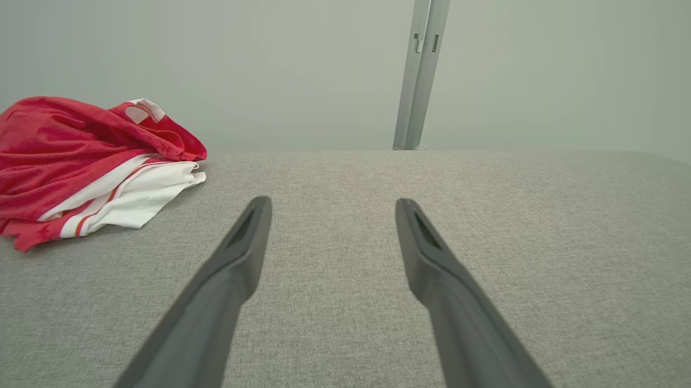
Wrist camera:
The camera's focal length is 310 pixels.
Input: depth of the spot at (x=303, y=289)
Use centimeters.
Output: I'd estimate 22.9 cm.
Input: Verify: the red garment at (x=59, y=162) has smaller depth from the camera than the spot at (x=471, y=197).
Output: Yes
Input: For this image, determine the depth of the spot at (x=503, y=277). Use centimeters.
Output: Looks like 25.5 cm.
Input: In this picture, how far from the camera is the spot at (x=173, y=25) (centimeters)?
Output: Estimated at 56.7 cm.
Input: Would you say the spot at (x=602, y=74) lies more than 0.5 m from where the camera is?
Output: Yes
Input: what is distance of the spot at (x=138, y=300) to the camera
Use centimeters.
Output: I'd estimate 20.8 cm.
